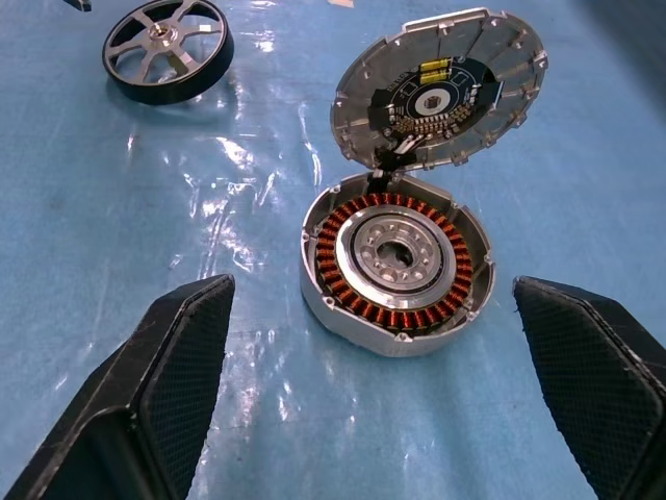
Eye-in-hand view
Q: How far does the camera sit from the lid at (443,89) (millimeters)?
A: 165
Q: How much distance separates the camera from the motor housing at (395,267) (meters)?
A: 0.192
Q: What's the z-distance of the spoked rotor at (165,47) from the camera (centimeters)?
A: 25.6
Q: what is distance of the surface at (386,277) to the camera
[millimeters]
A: 190
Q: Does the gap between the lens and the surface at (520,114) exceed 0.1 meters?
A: yes
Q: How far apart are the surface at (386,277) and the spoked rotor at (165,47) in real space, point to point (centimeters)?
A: 20.3
